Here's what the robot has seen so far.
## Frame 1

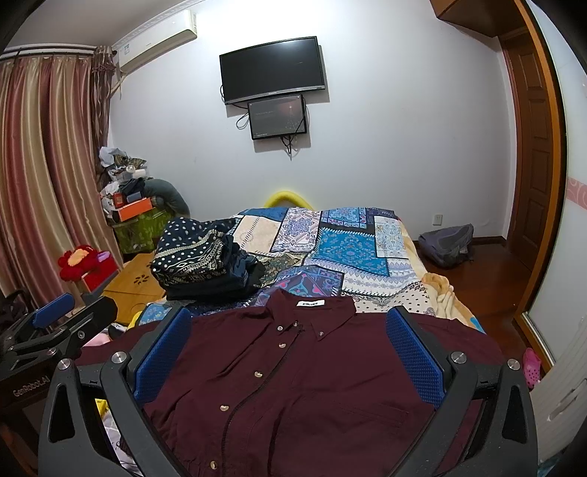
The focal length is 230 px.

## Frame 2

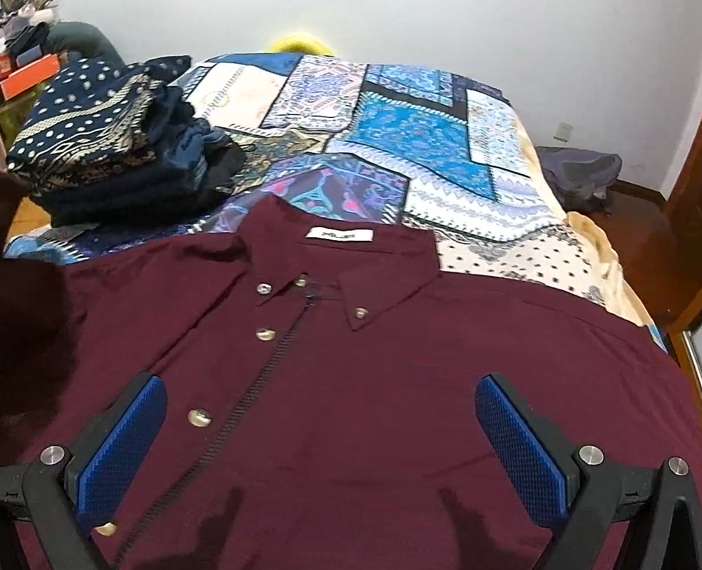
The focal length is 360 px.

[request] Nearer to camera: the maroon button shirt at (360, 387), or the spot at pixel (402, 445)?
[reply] The spot at pixel (402, 445).
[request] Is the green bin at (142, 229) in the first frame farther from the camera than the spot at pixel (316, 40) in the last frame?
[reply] Yes.
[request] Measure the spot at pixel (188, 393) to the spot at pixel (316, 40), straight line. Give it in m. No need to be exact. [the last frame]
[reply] 1.5 m.
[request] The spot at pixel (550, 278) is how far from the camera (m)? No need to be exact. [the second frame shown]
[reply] 0.3 m.
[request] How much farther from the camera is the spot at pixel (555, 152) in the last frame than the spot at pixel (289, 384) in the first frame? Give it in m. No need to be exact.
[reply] 1.0 m.
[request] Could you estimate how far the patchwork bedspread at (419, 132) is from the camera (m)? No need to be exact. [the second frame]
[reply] 0.6 m.
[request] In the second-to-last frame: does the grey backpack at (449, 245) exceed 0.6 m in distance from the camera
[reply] Yes.
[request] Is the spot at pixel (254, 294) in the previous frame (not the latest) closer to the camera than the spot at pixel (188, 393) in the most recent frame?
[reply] No.
